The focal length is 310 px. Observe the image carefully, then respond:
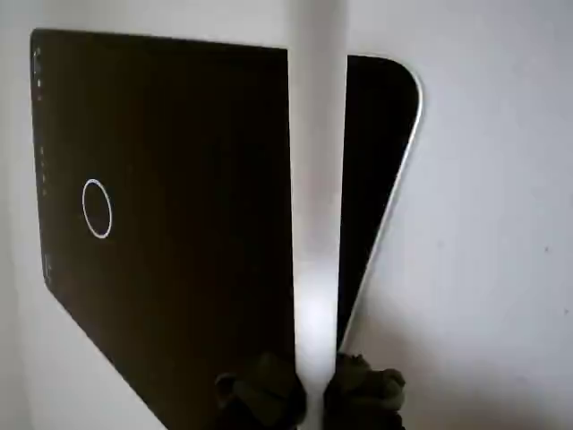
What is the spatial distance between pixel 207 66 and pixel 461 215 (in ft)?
0.321

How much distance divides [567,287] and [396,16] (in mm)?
74

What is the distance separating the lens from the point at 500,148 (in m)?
0.069

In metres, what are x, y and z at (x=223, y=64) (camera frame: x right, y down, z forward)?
(-0.013, -0.060, 0.110)

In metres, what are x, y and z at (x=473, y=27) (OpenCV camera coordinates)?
(0.047, -0.046, 0.068)

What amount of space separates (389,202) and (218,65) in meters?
0.077

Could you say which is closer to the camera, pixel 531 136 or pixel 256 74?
pixel 531 136

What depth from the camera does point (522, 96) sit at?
0.213 feet

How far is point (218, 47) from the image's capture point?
11.1 centimetres

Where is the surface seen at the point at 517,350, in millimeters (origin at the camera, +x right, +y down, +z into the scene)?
(61, 27, 73)

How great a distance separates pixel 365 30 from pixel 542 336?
3.38 inches

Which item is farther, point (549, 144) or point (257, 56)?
point (257, 56)

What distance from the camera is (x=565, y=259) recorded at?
0.065 metres

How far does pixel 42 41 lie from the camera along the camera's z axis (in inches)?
8.51

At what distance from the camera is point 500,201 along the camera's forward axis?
70 millimetres

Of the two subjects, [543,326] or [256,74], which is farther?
[256,74]

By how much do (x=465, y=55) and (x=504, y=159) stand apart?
2.5 cm

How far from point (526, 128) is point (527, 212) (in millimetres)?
18

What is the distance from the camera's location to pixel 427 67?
0.075 meters

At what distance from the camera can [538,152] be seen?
0.213 ft

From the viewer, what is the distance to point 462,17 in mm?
69
